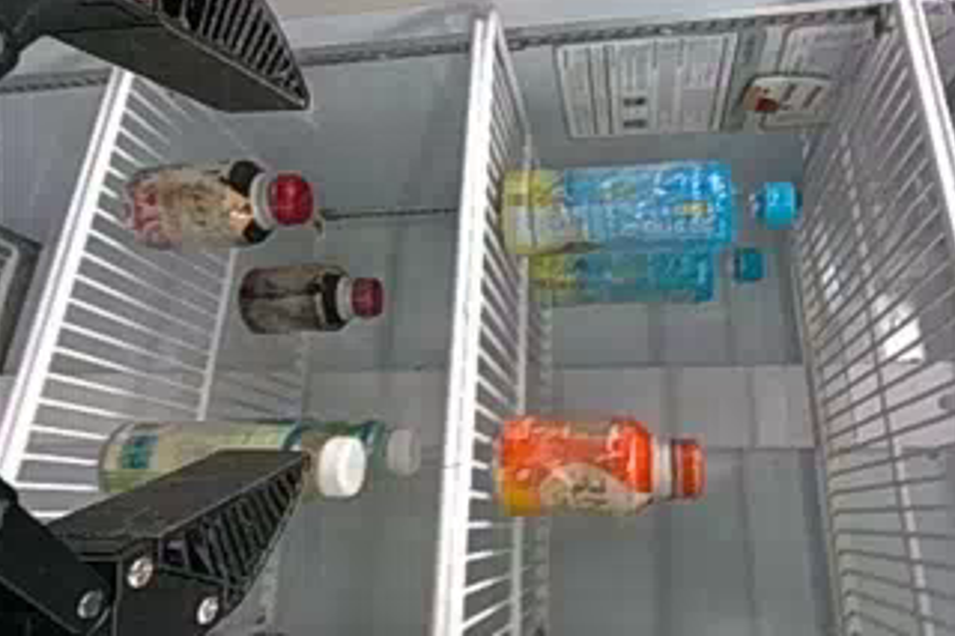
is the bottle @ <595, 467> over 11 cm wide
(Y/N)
N
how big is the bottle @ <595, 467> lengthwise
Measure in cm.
12.8 cm
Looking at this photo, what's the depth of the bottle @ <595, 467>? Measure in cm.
39.8 cm
